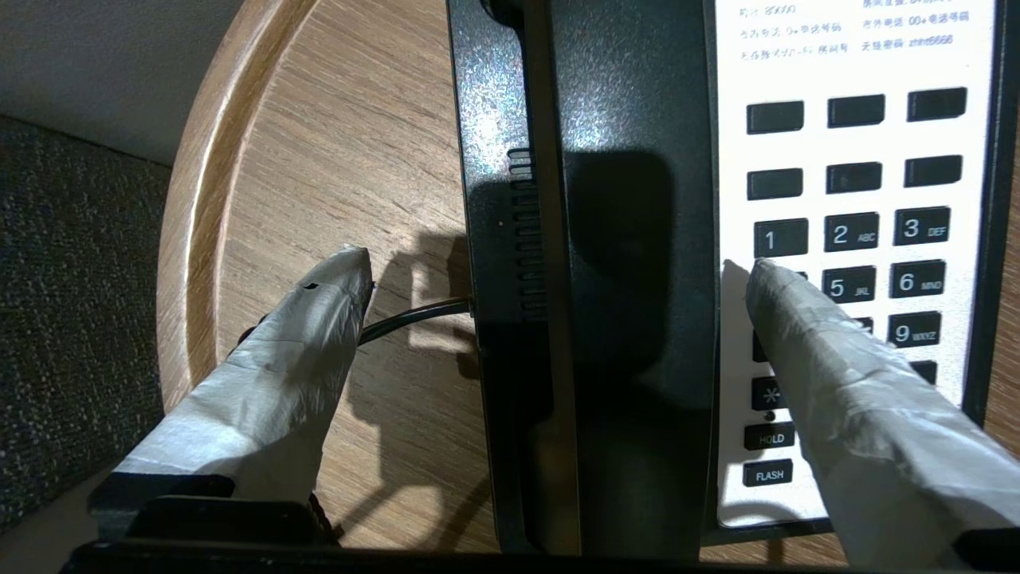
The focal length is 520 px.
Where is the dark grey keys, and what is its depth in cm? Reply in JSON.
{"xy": [861, 240], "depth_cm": 15.0}
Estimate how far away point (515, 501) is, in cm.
16.8
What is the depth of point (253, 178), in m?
0.176
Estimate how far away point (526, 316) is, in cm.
15.6
